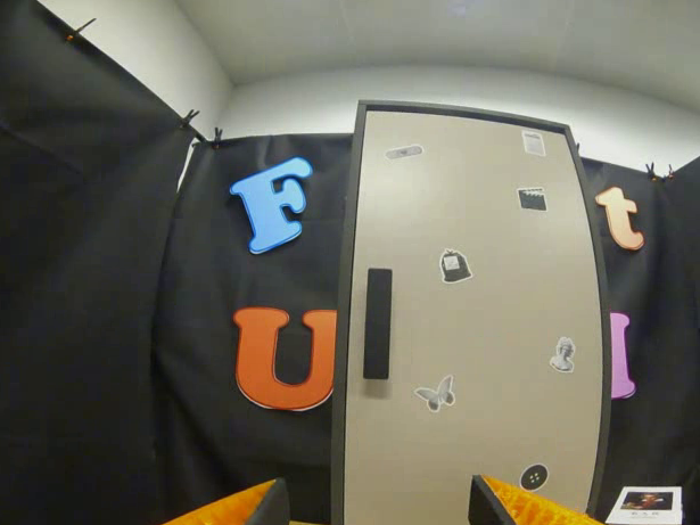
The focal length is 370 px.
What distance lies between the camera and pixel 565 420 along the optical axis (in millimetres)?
384

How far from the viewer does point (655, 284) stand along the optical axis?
2.904ft

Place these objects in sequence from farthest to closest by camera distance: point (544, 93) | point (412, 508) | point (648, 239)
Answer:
point (544, 93) → point (648, 239) → point (412, 508)

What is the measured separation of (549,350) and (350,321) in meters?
0.274

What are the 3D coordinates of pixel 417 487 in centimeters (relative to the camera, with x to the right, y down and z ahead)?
(8.0, 32.3, 37.4)

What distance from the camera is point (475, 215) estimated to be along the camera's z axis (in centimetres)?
50.3

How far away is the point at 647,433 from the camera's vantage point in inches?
28.04

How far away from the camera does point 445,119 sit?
583 millimetres

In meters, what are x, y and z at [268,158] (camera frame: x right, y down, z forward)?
(-0.297, -0.429, 1.249)

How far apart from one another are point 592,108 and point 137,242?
88.56 inches

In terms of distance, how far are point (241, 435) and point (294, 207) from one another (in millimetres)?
784

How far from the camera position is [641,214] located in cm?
97.2

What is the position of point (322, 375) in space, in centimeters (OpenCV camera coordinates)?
(-7.4, 32.4, 88.9)

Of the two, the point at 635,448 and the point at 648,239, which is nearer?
the point at 635,448

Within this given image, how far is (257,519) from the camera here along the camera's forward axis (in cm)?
9.7

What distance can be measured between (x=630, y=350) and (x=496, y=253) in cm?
77.9

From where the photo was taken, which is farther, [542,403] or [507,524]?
[542,403]

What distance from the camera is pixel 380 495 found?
14.74 inches

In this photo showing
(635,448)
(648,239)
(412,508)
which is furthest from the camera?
(648,239)

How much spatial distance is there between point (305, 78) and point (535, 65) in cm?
140.6

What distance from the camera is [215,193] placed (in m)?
1.191

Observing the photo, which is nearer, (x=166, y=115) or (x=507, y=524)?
(x=507, y=524)

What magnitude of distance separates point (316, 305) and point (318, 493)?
0.579 metres
